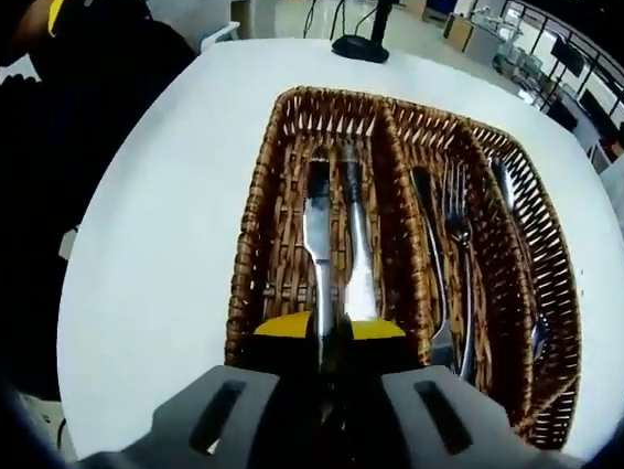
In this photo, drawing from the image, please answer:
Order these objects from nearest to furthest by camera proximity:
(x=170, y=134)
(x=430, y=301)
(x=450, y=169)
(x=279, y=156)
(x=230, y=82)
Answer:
(x=430, y=301)
(x=279, y=156)
(x=450, y=169)
(x=170, y=134)
(x=230, y=82)

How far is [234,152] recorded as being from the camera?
0.644ft

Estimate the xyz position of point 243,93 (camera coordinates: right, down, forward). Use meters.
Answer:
(-0.088, -0.172, 0.242)

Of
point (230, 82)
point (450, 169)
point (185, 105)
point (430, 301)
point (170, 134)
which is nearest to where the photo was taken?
point (430, 301)

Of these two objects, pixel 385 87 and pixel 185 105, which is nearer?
pixel 185 105

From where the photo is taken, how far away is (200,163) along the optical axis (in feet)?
0.62

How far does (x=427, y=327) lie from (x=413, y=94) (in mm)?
314

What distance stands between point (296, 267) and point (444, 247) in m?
0.11

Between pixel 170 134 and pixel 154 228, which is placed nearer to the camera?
pixel 154 228

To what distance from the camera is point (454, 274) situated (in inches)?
5.91

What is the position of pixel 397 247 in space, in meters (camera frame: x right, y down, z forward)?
(0.050, 0.008, 0.131)

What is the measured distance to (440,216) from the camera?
169 mm

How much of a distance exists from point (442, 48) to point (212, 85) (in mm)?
4913

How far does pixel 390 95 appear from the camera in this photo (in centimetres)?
25.8

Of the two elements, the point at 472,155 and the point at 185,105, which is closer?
the point at 472,155

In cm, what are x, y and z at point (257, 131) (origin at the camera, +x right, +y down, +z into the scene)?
(-5.5, -10.0, 20.9)

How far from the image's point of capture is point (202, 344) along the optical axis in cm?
12.7

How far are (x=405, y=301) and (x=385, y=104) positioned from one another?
0.15 m

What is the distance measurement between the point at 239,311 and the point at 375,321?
62 mm

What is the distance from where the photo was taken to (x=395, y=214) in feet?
0.45

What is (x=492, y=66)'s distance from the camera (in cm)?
285.6

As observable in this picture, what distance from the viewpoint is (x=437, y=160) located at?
0.19m

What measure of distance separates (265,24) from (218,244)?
2.27m
